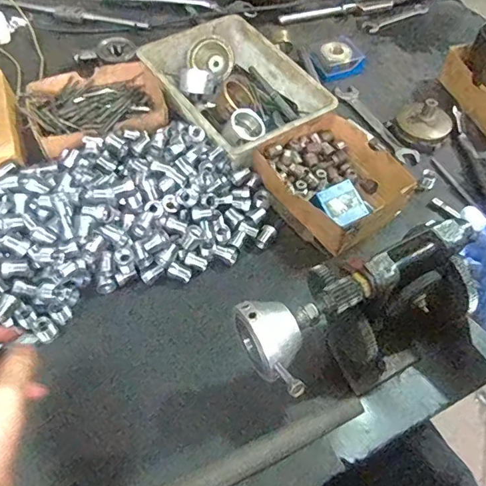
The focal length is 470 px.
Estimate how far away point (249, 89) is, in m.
0.621
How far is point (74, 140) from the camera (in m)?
0.612
